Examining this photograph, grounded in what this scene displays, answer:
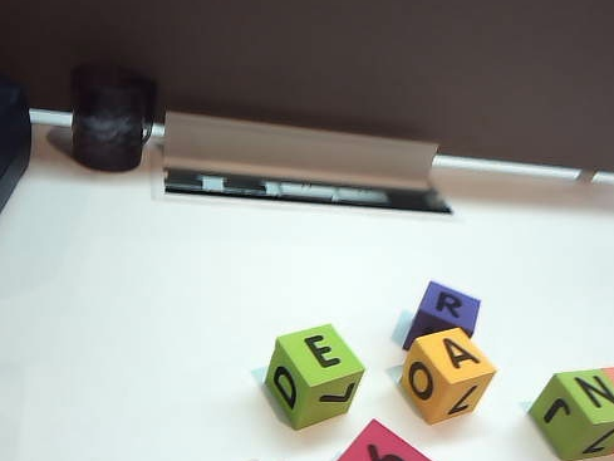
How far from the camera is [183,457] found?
376 mm

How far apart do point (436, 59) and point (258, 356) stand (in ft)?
1.555

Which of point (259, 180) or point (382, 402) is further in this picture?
point (259, 180)

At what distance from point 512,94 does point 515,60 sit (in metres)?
0.049

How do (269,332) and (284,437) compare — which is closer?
(284,437)

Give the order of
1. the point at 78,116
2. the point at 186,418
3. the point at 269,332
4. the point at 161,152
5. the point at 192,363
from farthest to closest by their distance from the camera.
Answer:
the point at 161,152, the point at 78,116, the point at 269,332, the point at 192,363, the point at 186,418

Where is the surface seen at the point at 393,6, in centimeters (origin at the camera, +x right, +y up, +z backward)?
(10.3, 26.6, -69.3)

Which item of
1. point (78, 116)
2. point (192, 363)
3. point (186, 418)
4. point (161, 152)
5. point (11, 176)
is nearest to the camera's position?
point (186, 418)

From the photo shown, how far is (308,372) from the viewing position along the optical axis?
0.395 meters

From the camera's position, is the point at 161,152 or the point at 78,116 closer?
the point at 78,116

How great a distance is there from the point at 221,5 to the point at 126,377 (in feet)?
1.415

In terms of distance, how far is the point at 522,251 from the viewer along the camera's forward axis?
0.707m

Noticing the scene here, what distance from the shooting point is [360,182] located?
2.508 feet

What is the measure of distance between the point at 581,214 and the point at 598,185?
0.143 metres

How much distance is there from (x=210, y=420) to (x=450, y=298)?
23.4 centimetres

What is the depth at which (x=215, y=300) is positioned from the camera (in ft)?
1.670

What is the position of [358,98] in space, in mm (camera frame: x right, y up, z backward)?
(68, 172, -755)

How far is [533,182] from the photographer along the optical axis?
0.894 m

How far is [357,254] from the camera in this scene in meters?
0.621

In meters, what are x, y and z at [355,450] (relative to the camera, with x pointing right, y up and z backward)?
(0.030, -0.137, -0.348)

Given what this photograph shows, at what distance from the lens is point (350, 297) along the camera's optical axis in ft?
1.826

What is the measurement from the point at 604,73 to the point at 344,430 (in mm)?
655

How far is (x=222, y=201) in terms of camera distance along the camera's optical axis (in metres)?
0.650
